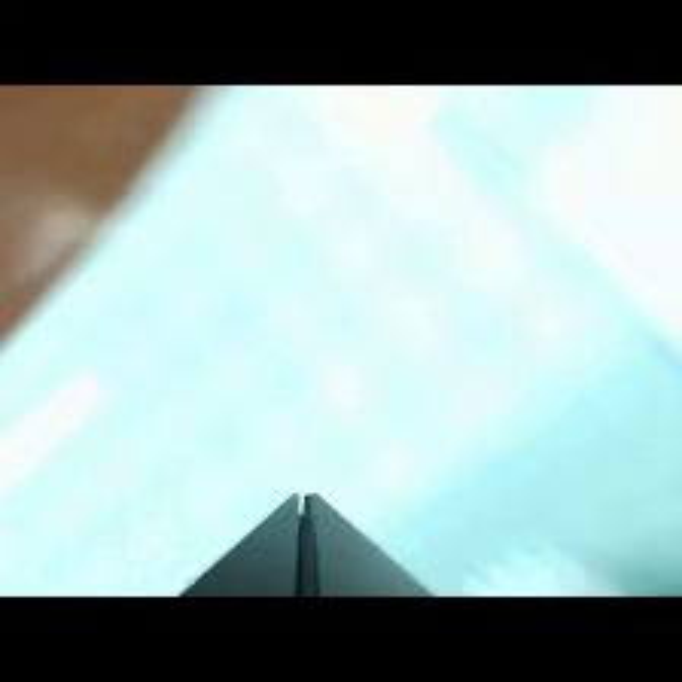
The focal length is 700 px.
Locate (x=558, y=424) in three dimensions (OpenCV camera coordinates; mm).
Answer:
(185, 32, 493)

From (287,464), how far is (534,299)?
23.4cm

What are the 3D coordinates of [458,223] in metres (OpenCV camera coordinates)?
(0.128, -0.123, 0.552)

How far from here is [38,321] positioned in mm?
738

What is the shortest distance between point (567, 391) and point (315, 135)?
0.314 m

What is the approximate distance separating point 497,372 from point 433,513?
0.115 metres

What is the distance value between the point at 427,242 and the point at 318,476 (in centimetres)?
20.9

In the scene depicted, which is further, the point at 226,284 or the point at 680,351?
the point at 226,284

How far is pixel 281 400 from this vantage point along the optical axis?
60.0 centimetres

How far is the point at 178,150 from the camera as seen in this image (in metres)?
0.682

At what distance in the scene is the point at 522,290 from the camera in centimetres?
52.1

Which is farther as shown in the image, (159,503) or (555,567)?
(159,503)

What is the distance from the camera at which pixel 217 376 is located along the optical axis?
2.072 ft

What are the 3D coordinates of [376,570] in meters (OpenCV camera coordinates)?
(0.016, 0.039, 0.142)

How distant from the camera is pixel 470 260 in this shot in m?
0.543

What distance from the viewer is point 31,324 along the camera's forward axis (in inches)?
29.05

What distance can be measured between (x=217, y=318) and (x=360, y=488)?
0.208m

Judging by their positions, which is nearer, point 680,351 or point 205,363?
point 680,351

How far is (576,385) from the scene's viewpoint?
0.491m

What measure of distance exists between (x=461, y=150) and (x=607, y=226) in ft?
0.431

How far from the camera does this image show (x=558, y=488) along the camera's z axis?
0.487 m
